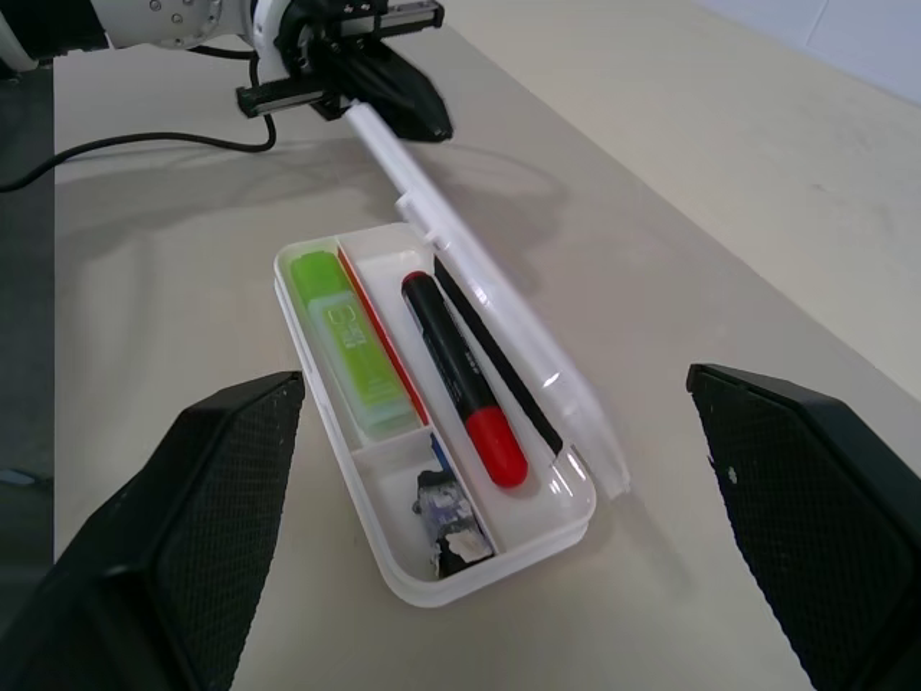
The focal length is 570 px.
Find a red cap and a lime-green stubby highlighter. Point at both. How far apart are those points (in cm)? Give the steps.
Red cap: at (491, 432), depth ≈ 24.2 cm
Lime-green stubby highlighter: at (376, 395), depth ≈ 25.5 cm
Difference across the image ≈ 5.3 cm
Depth difference = 25.5 − 24.2 = 1.3 cm
Distance = √(difference across the image² + depth difference²) = √(5.3² + 1.3²) = 5.5 cm
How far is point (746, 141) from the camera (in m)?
0.488
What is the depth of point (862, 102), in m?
0.562
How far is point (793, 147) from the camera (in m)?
0.490
